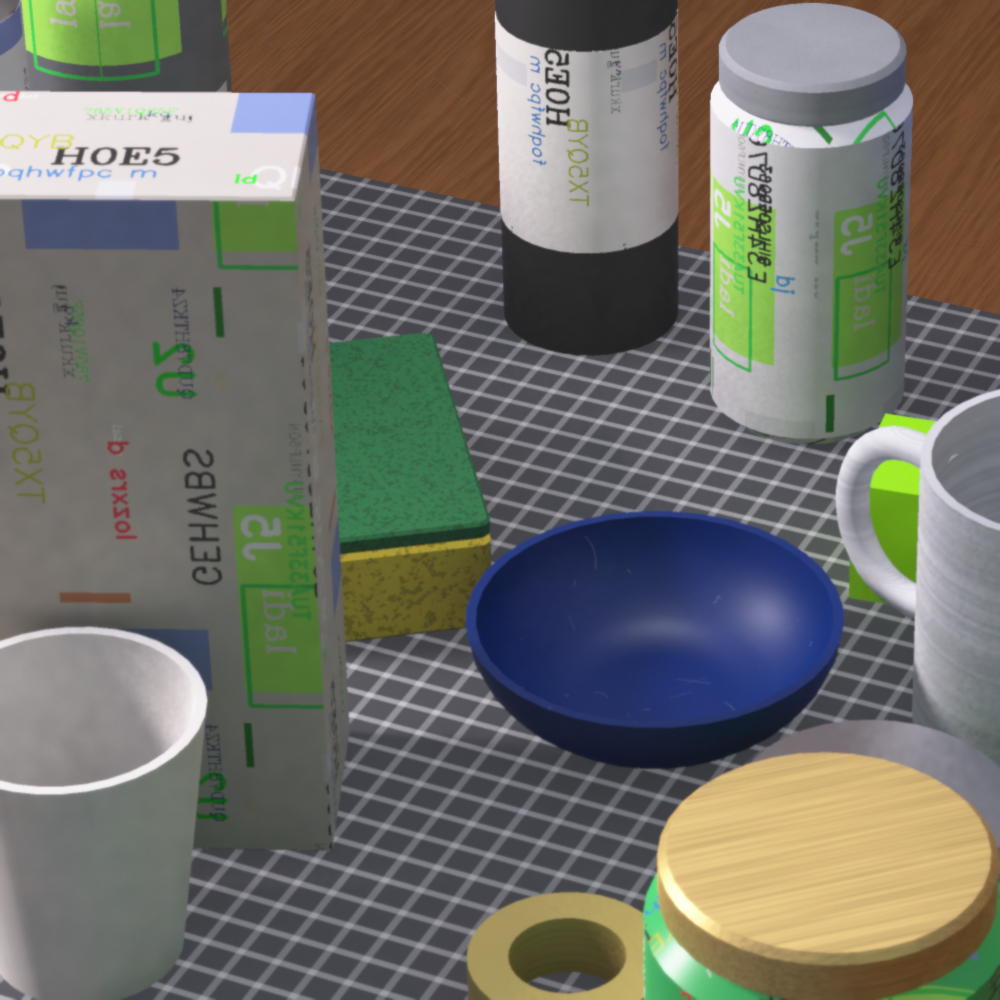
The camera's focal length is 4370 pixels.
- depth to the cup located at (100, 839) (cm): 116
- depth of the bowl located at (654, 636) (cm): 133
- farther item, point (576, 675) vs point (915, 225): point (915, 225)
- larger camera distance the mug located at (945, 563) or point (621, 295): point (621, 295)
- point (522, 869) camera depth (cm): 124
